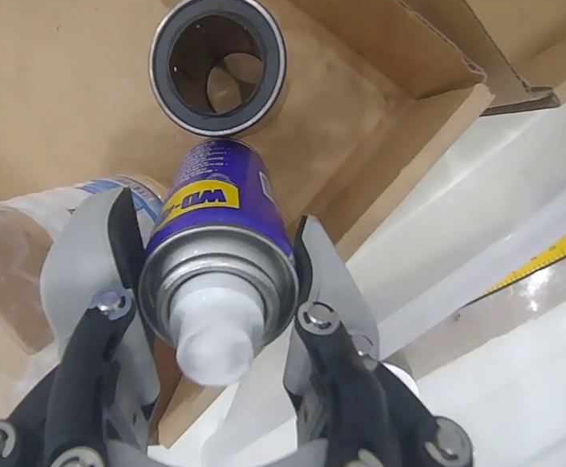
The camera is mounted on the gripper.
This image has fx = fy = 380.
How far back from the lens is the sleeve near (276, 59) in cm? Approximately 13.3 cm.
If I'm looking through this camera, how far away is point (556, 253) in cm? Approximately 21.3 cm.
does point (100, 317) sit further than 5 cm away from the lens Yes.
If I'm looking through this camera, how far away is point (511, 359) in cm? Approximately 23.8 cm.
